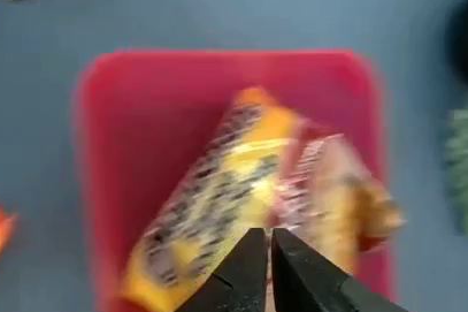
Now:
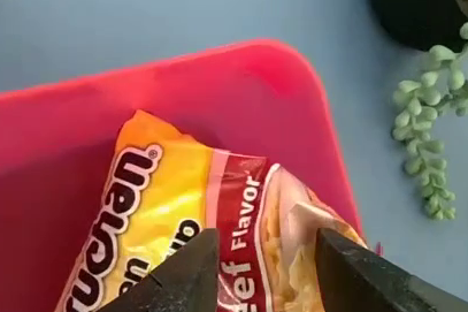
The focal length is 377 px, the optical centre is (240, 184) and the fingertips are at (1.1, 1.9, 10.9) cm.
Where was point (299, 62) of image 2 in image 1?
[364, 67]
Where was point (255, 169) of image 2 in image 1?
[322, 134]
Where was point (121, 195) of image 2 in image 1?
[226, 133]
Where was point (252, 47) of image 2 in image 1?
[337, 54]
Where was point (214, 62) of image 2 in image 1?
[309, 56]
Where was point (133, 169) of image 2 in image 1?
[238, 119]
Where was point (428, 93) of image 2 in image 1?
out of view
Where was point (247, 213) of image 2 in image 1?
[310, 159]
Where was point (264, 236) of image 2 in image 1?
[316, 172]
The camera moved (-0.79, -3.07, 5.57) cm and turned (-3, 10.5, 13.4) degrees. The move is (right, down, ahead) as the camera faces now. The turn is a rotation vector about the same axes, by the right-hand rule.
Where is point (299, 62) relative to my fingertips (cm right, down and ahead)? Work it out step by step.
In image 1: (364, 67)
Lens distortion: small
Without the rotation = (364, 67) rotated by (3, -10.5, -13.4) degrees = (261, 32)
Shift in x = 261 - 299 = -38 px
Pixels from centre = 261 - 240 = 21 px
Depth = (focal length * move right - pixels from centre * move ahead) / shift = (377 * (-0.79) - 21 * 5.57) / (-38) = (-297.83 - 116.97) / (-38) = -414.8 / (-38) = 10.9 cm
Right of the camera = (x - centre x) * depth / focal length = (299 - 240) * 10.9 / 377 = 1.7 cm
Down from the camera = (y - centre y) * depth / focal length = (62 - 184) * 10.9 / 377 = -3.5 cm
From the fingertips = (right, down, depth) - fingertips = (1.7, -3.5, 10.9) - (1.1, 1.9, 10.9) = (0.6, -5.4, 0.0) cm
Between the fingers? no
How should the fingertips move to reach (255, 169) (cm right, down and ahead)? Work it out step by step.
In image 1: (322, 134)
Lens distortion: small
Without the rotation = (322, 134) rotated by (3, -10.5, -13.4) degrees = (237, 106)
Shift in y = 106 - 169 = -63 px
Pixels from centre = 106 - 184 = -78 px
Depth = (focal length * move down - pixels from centre * move ahead) / shift = (377 * (-3.07) - (-78) * 5.57) / (-63) = (-1157.39 - (-434.46)) / (-63) = -722.93 / (-63) = 11.5 cm
Right of the camera = (x - centre x) * depth / focal length = (255 - 240) * 11.5 / 377 = 0.5 cm
Down from the camera = (y - centre y) * depth / focal length = (169 - 184) * 11.5 / 377 = -0.5 cm
From the fingertips = (right, down, depth) - fingertips = (0.5, -0.5, 11.5) - (1.1, 1.9, 10.9) = (-0.6, -2.4, 0.6) cm
Between the fingers? no
